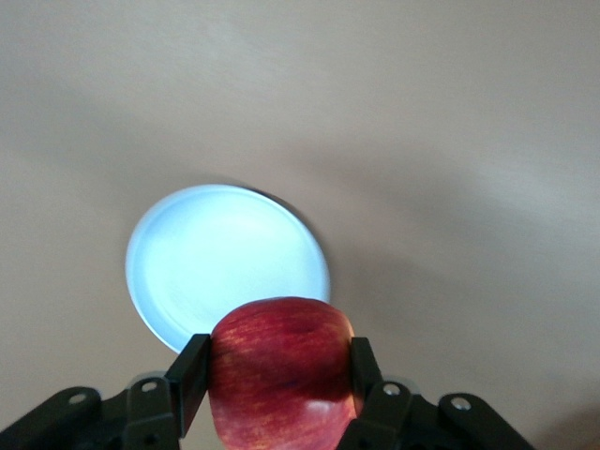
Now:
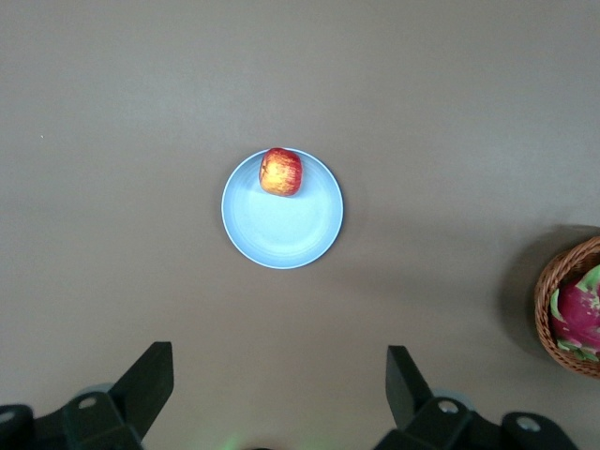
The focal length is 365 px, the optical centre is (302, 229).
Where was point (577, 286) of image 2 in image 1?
out of view
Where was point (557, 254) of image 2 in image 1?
out of view
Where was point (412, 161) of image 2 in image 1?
[458, 255]
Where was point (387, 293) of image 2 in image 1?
hidden
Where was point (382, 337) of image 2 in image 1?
out of view
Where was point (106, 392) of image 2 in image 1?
on the gripper
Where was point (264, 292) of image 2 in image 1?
hidden
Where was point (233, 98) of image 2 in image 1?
[187, 75]
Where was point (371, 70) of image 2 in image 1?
[439, 89]
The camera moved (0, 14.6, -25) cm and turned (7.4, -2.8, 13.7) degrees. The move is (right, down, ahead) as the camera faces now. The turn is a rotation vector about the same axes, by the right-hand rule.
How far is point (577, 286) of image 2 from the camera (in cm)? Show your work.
In image 1: out of view, so can't triangulate
Depth by eye: about 56.2 cm
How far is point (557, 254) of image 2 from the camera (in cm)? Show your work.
In image 1: out of view, so can't triangulate
Depth by eye: about 62.1 cm
